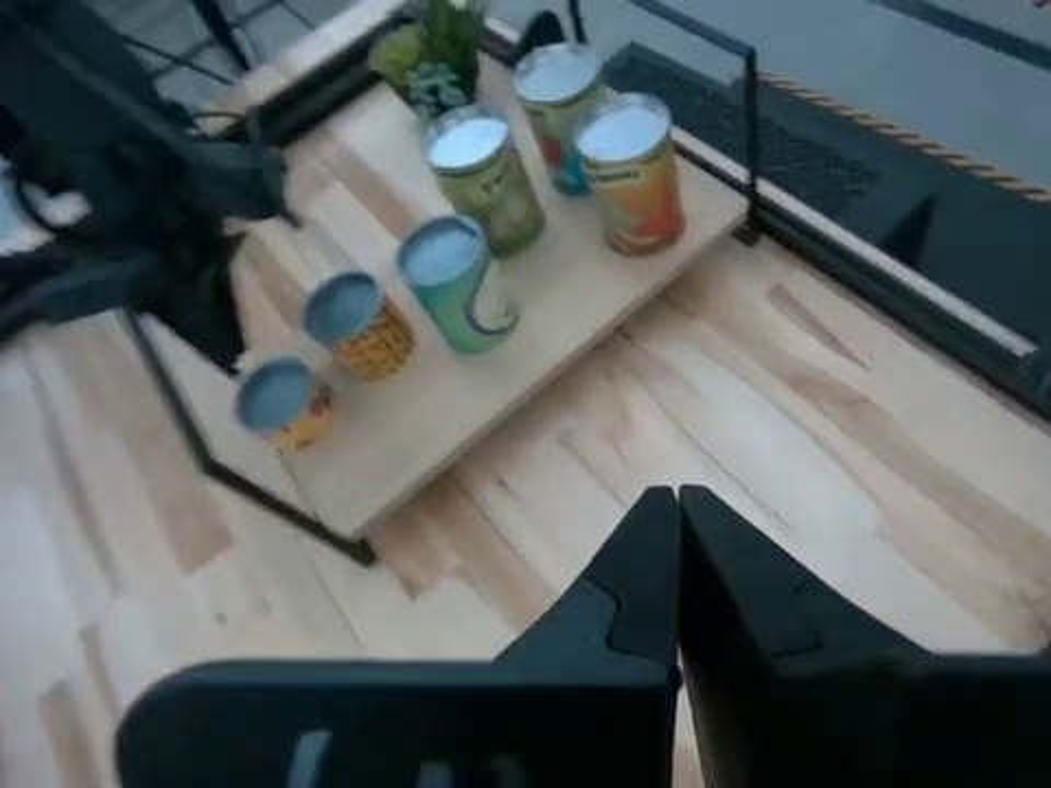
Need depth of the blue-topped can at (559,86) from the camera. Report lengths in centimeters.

53.1 cm

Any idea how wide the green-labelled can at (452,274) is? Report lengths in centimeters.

5.8 cm

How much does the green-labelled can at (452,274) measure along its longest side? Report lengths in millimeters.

101 mm

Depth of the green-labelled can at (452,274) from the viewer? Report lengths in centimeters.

48.8 cm

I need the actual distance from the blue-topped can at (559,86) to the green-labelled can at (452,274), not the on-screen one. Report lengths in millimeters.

170 mm

